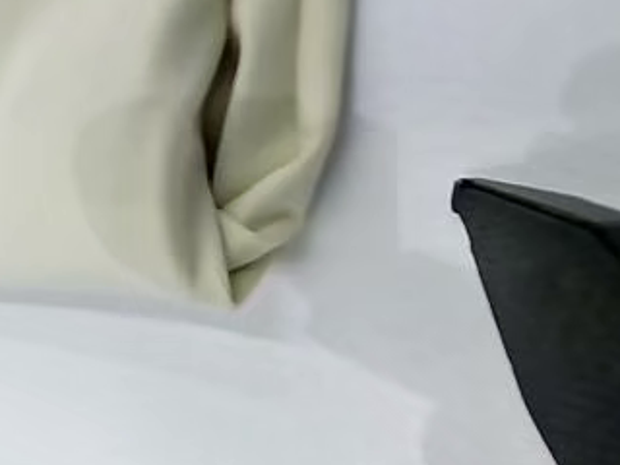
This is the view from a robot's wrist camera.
<question>farther from camera: the point at <405, 268> than the point at <210, 396>? (Y/N)</question>
<answer>N</answer>
<question>farther from camera: the point at <291, 252> than the point at <603, 72>? (Y/N)</question>
<answer>Y</answer>
<question>How far back from the lens is the point at <452, 454>? Report lengths in cm. Digits only.</question>
<answer>12.3</answer>
<question>depth of the point at <371, 165>
Report lengths in cm. Digits only.</question>
<answer>12.6</answer>
<question>Estimate the camera's range to the point at <206, 167>. Report lengths in cm. Digits only.</question>
<answer>13.8</answer>
<question>Work out how far the point at <210, 396> is from the point at <405, 268>. Report lengths in cm. Digits only.</question>
<answer>6.1</answer>
